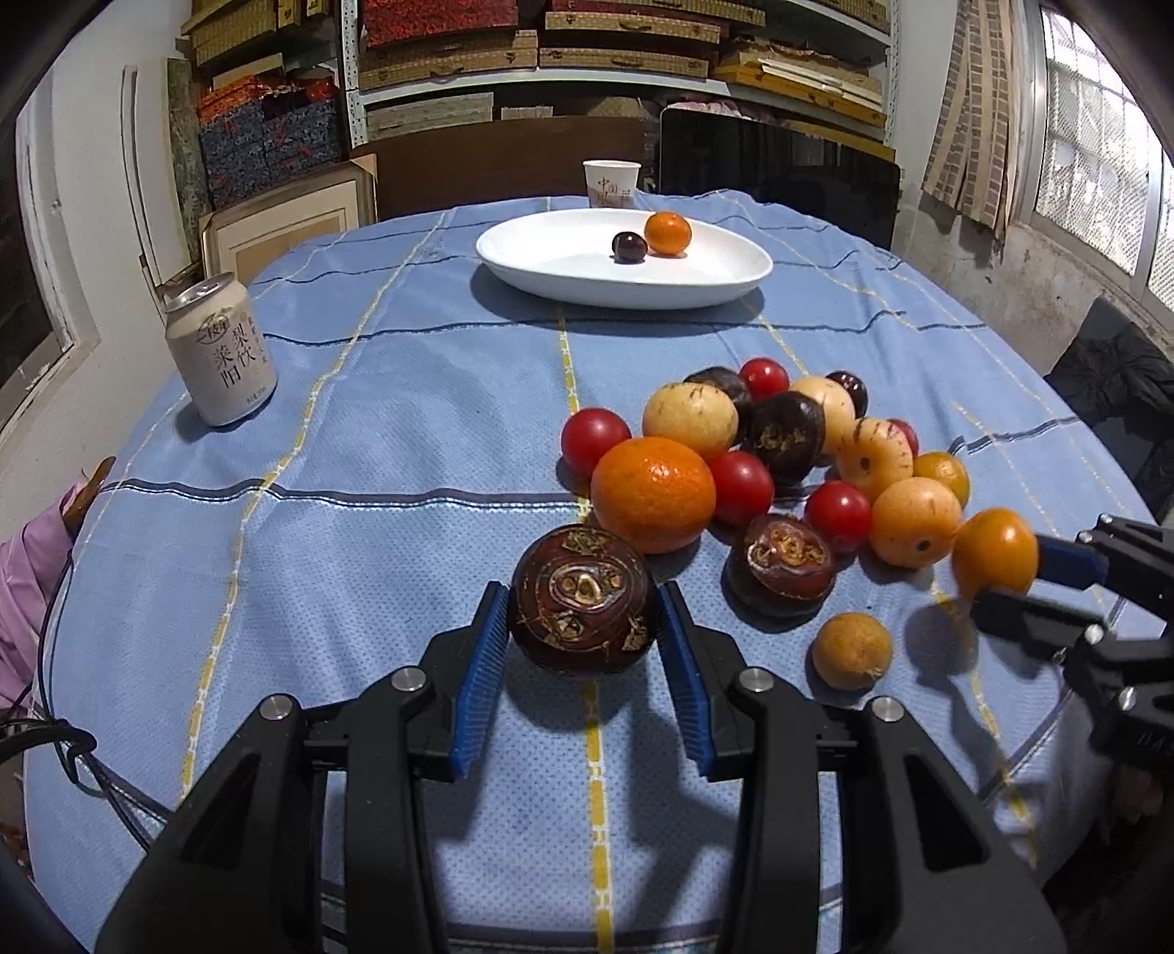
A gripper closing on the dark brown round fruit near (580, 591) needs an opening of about 1.4 inches.
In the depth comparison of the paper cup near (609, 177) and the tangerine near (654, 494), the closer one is the tangerine.
